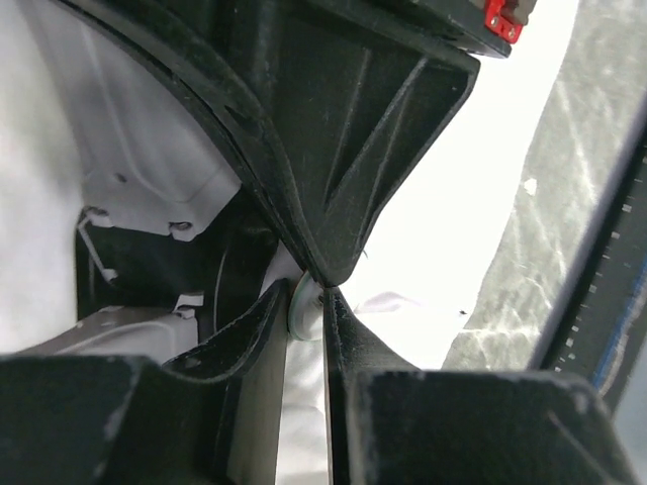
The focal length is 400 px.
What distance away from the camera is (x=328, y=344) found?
8.9 cm

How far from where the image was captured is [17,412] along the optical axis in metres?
0.032

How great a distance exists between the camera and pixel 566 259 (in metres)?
0.254

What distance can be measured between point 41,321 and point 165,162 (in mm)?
58

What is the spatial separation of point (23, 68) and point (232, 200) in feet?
0.210

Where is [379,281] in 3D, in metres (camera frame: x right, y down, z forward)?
(0.025, 0.016, 0.171)

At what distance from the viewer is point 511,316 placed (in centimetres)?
23.5

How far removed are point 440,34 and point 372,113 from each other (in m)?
0.022

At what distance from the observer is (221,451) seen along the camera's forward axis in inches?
2.38

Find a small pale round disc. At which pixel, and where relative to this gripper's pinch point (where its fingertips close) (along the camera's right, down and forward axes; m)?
(302, 304), offset (-0.001, 0.003, -0.009)

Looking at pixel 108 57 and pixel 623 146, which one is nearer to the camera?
pixel 108 57

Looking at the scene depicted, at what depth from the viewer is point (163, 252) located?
124 mm

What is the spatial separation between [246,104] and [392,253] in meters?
0.118

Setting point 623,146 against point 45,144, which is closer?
point 45,144

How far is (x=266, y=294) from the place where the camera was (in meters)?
0.127

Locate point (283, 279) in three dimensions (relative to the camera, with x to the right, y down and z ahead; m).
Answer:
(-0.014, 0.013, 0.146)

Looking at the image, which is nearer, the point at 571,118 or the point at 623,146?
the point at 571,118

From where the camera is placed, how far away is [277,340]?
4.13 inches
